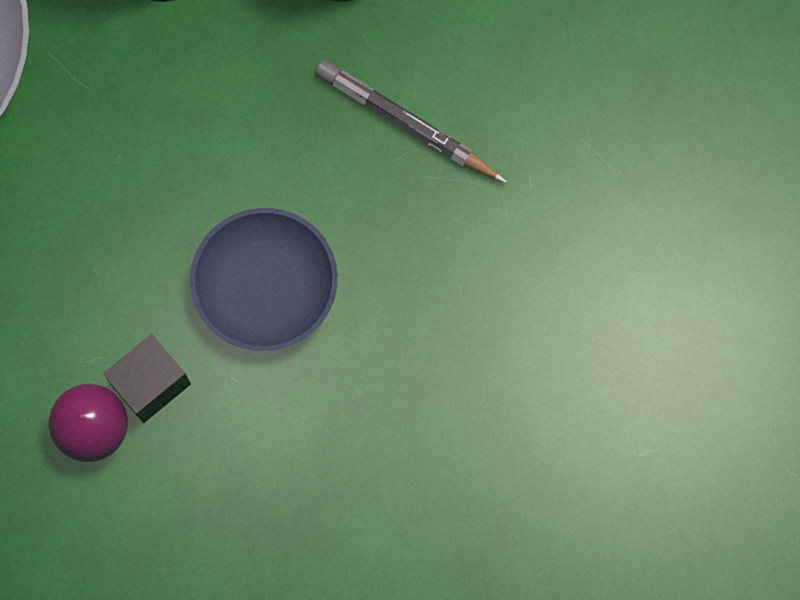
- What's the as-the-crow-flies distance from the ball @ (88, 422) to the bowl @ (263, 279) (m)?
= 0.132
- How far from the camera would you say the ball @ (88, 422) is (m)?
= 1.064
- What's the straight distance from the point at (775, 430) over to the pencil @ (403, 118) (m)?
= 0.274
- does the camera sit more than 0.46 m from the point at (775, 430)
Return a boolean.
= true
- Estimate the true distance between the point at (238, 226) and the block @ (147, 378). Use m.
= 0.104
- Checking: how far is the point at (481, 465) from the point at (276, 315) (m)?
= 0.142
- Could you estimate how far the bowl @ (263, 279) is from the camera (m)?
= 1.122
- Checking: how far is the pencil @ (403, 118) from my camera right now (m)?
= 1.137
